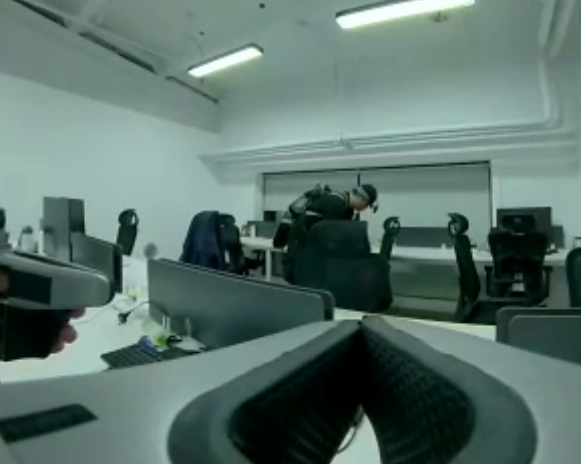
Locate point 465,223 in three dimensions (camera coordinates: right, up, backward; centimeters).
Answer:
(131.2, 2.1, -205.9)

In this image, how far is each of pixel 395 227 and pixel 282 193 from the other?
8.434ft

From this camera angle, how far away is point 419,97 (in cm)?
310.7

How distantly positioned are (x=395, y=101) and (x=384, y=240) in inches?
71.31

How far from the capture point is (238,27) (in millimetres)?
3265

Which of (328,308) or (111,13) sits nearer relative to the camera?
(328,308)

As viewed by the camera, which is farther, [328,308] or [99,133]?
[99,133]

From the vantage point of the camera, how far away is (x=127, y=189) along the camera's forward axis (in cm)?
409.7

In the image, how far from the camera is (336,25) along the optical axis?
9.697 ft

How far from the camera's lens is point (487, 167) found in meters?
3.011

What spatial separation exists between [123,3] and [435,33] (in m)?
3.778

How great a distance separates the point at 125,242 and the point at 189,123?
2.683 m

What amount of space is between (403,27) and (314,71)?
1577 mm

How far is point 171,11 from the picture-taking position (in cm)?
305.1

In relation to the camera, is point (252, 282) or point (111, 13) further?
point (111, 13)

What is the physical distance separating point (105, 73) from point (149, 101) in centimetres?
76.3

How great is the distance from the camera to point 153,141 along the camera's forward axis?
14.338ft

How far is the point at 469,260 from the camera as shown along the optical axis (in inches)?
77.06

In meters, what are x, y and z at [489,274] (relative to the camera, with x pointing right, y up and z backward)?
(1.807, -0.467, -2.456)

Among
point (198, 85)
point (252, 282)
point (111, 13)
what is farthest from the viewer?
point (198, 85)

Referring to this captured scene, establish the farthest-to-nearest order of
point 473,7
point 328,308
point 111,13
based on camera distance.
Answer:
1. point 111,13
2. point 473,7
3. point 328,308

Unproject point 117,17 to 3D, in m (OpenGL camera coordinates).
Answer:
(-2.388, 2.568, -3.196)

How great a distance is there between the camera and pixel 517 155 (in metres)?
2.679
